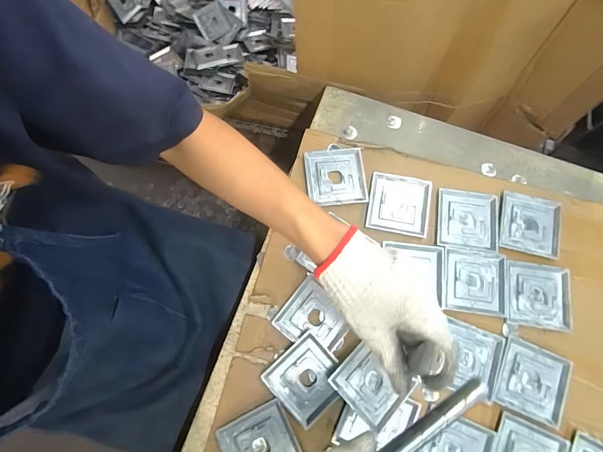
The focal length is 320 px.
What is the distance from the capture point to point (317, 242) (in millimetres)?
312

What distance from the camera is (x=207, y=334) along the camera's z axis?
0.483 metres

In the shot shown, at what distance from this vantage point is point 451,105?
64.8cm

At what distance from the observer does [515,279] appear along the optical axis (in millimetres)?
474

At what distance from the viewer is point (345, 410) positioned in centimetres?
43.0

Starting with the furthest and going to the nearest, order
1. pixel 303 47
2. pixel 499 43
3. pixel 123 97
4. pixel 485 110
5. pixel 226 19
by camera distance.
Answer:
1. pixel 226 19
2. pixel 485 110
3. pixel 303 47
4. pixel 499 43
5. pixel 123 97

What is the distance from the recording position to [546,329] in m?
0.455

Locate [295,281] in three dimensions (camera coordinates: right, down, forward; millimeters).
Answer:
(-9, 80, 465)

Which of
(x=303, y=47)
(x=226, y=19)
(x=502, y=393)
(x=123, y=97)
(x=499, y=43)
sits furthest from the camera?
(x=226, y=19)

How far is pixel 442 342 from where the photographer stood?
272 mm

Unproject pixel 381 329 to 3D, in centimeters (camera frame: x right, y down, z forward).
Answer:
(7.2, 9.4, 29.4)

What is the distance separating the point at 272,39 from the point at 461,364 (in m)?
0.960

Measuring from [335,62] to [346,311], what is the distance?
492mm

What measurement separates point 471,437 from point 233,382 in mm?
320

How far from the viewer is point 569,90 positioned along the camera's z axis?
561 millimetres

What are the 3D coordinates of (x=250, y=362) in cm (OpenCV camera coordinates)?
(-6.9, 18.6, 43.9)

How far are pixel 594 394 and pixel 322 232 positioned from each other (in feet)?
1.506

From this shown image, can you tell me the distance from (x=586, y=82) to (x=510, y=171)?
202 millimetres

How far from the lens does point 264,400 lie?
423mm

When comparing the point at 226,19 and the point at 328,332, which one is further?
the point at 226,19

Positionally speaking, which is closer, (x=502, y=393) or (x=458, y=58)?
(x=502, y=393)

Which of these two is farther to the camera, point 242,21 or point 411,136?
point 242,21

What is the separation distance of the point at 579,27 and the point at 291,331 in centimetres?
64.1
